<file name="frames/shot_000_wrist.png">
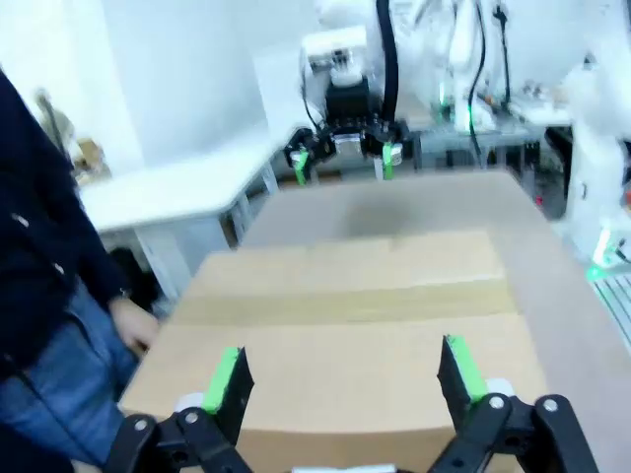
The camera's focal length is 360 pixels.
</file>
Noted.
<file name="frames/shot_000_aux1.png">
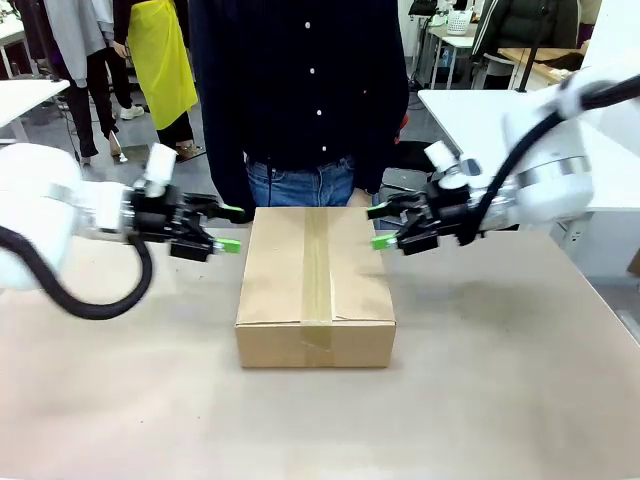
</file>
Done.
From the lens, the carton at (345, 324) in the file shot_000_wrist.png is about 0.311 metres away.
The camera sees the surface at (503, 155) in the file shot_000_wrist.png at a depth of 1.899 metres.
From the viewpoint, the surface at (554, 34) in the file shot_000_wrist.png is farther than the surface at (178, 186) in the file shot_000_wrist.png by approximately 1.040 metres.
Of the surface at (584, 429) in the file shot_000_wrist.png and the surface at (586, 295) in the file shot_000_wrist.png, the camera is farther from the surface at (586, 295) in the file shot_000_wrist.png.
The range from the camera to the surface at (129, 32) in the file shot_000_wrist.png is 1.364 metres.
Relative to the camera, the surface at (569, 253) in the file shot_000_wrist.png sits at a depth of 0.467 metres.
